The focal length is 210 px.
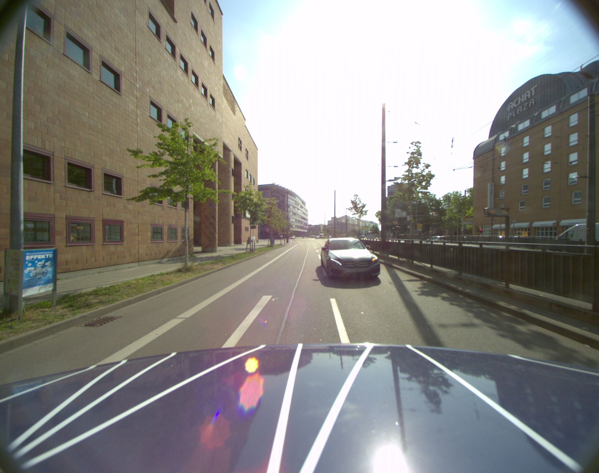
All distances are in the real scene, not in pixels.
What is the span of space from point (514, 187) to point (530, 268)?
50.0 meters

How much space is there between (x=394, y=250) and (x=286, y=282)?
611 cm

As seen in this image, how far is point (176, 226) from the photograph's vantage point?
12.7m

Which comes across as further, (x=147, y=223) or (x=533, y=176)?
(x=533, y=176)

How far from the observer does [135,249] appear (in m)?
9.80

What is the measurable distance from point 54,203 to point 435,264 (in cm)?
1266

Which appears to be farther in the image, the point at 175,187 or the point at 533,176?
the point at 533,176

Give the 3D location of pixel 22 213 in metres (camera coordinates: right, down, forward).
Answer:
(-7.99, -0.73, 6.06)

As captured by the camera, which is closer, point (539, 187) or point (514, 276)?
point (514, 276)

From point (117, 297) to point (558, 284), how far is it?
9665mm

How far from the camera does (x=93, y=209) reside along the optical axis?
7.97 m

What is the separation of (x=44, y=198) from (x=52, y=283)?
4.07m

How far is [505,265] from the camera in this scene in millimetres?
4550

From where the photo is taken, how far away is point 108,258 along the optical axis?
28.1 feet

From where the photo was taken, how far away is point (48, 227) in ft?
21.8

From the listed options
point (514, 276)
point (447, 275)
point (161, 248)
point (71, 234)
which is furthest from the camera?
point (161, 248)

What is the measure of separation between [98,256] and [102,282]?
1.62 meters

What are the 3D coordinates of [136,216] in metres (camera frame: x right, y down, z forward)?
(-7.72, -1.05, 9.88)

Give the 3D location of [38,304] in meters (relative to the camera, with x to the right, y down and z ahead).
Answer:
(-6.24, 1.57, 5.02)

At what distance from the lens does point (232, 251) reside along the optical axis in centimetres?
2024

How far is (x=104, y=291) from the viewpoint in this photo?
612 centimetres

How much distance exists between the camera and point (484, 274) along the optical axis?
16.7 ft

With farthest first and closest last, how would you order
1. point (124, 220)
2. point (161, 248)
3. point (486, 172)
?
point (486, 172) → point (161, 248) → point (124, 220)
